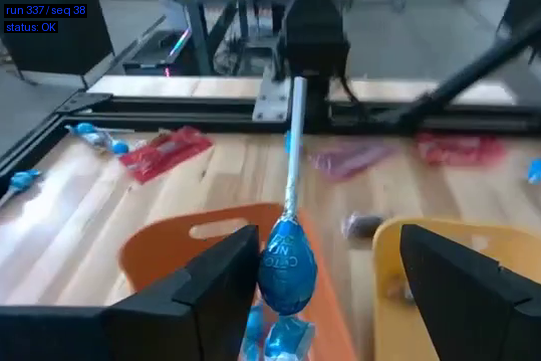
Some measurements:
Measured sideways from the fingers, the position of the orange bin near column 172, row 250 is 12.0 centimetres to the left.
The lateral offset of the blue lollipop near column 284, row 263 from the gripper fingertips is 1.6 centimetres to the left.
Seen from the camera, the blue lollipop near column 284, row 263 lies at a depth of 9.6 centimetres.
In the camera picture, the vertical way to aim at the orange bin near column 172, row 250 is down.
